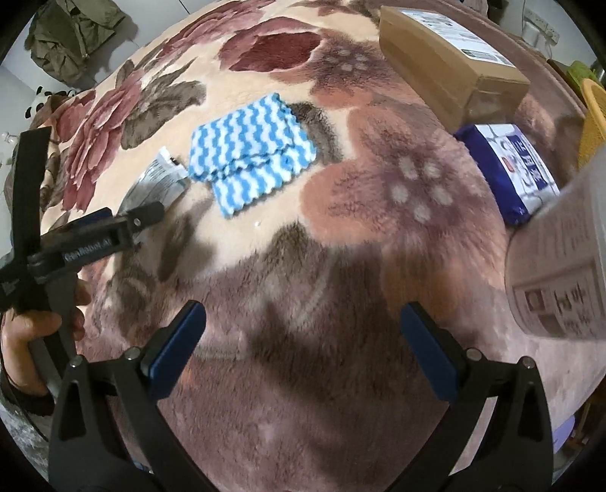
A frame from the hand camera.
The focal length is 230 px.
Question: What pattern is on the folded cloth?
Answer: Blue and white wavy stripes

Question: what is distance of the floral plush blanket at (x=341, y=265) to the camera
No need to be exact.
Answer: ~17 centimeters

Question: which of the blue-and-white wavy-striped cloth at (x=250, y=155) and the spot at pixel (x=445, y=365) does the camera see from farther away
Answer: the blue-and-white wavy-striped cloth at (x=250, y=155)

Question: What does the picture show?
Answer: Dark gripper jaws face a plush flowered blanket holding a folded cloth, a cardboard box, a blue packet and other items, with a hand gripping a black device at the left.

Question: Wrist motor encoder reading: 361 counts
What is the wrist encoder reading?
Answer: The wrist motor encoder reads 361 counts.

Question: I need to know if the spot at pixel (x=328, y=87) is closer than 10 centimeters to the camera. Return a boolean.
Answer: false

